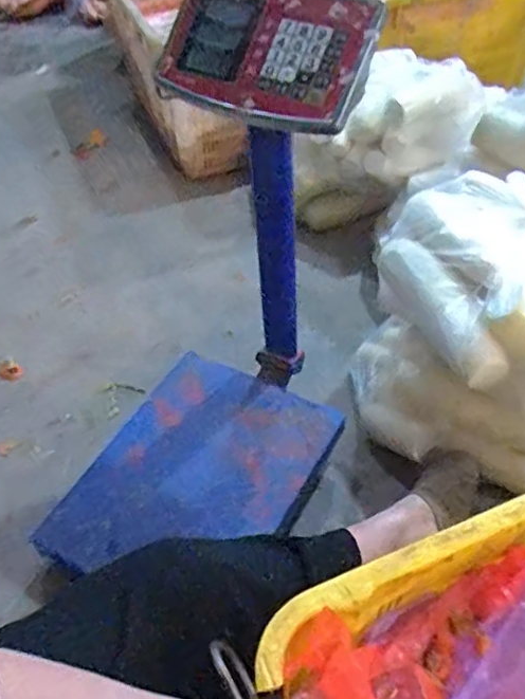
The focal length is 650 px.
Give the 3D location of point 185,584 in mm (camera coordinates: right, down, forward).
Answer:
(-90, 275, 754)

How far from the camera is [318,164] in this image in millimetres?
1380

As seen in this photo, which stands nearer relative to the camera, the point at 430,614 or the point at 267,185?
the point at 430,614

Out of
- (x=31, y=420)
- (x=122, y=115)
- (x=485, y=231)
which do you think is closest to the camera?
(x=485, y=231)

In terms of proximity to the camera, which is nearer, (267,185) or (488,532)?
(488,532)

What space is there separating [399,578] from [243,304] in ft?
2.766

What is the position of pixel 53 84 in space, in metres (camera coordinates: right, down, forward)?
(-0.631, -0.801, 1.975)

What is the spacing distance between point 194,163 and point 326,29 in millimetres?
1053

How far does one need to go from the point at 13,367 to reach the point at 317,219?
70.0 centimetres

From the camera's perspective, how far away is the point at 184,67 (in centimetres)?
75.1

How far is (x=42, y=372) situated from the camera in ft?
3.962

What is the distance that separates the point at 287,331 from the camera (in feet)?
3.381

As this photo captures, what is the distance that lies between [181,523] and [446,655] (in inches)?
15.92

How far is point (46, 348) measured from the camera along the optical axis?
4.179 ft

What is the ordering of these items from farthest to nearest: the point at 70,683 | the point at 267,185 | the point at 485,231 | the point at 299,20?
the point at 485,231 > the point at 267,185 > the point at 299,20 > the point at 70,683

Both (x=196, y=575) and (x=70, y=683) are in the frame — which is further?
(x=196, y=575)

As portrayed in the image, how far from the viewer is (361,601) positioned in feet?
1.782

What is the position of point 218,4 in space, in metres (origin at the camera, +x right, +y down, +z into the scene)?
(-0.050, -0.391, 0.742)

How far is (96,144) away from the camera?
2.096 m

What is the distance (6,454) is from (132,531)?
0.311 meters

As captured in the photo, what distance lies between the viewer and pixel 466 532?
1.894 ft

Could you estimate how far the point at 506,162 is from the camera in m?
1.036
